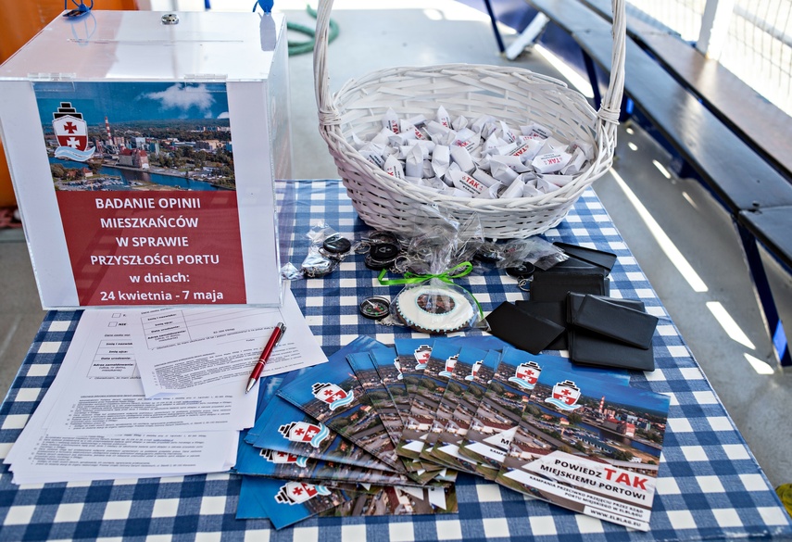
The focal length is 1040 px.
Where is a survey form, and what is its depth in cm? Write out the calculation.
Position in the image: (218, 346)
Opposite edges: (136, 353), (314, 338)
Size in pixels = √((314 - 136)² + (353 - 338)²) = 179 px
True size ≈ 19.0 cm
Depth = focal length · true size / size in pixels = 1040 · 19.0 / 179 = 110.4 cm
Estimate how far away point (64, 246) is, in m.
1.11
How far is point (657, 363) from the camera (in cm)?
111.7
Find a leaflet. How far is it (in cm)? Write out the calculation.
Position in the image: (588, 447)
Opposite edges: (520, 423), (657, 470)
Size in pixels = √((657 - 520)² + (470 - 423)²) = 145 px
True size ≈ 14.0 cm
Depth = focal length · true size / size in pixels = 1040 · 14.0 / 145 = 100.4 cm
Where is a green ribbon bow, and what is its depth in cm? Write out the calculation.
Position in the image: (441, 276)
Opposite edges: (377, 277), (470, 273)
Size in pixels = √((470 - 377)² + (277 - 273)²) = 93 px
True size ≈ 10.8 cm
Depth = focal length · true size / size in pixels = 1040 · 10.8 / 93 = 120.8 cm
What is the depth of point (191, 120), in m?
1.05
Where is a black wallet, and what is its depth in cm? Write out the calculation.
Position in the image: (604, 344)
Opposite edges: (568, 319), (653, 369)
Size in pixels = √((653 - 568)² + (369 - 319)²) = 99 px
True size ≈ 10.6 cm
Depth = focal length · true size / size in pixels = 1040 · 10.6 / 99 = 111.4 cm
